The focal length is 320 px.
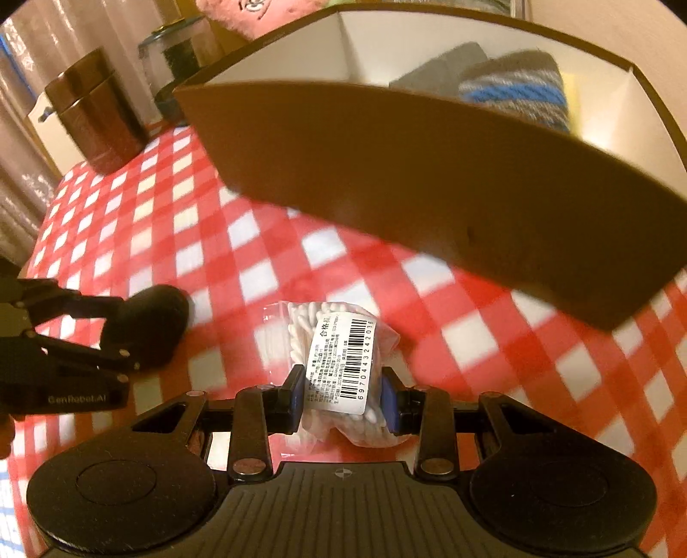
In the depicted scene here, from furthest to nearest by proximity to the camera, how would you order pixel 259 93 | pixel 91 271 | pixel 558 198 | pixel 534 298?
1. pixel 91 271
2. pixel 534 298
3. pixel 259 93
4. pixel 558 198

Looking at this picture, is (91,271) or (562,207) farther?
(91,271)

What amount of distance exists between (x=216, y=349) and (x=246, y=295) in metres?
0.044

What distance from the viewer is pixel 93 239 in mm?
295

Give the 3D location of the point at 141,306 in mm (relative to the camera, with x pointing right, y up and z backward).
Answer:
(-146, -7, -201)

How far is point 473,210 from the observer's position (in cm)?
15.1

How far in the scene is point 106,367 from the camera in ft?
0.467

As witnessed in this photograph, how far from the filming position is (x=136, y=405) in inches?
7.52

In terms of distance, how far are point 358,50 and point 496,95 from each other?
22.6cm

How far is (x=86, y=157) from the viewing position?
33.6cm

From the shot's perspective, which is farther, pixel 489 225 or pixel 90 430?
pixel 90 430

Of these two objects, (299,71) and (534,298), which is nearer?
(534,298)

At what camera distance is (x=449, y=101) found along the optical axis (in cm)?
10.6

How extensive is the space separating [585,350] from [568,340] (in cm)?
1.4

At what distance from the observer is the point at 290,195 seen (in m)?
0.232

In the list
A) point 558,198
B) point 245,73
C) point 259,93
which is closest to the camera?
point 558,198

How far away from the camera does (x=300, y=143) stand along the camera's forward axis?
0.572 feet

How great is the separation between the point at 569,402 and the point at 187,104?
321 millimetres

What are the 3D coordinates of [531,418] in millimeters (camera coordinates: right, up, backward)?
(50, -32, -70)

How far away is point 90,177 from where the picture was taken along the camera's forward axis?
0.382 meters

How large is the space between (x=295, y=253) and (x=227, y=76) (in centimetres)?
16.5

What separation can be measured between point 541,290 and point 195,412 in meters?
0.189

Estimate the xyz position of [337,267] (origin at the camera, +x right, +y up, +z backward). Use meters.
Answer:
(-0.004, 0.020, -0.217)
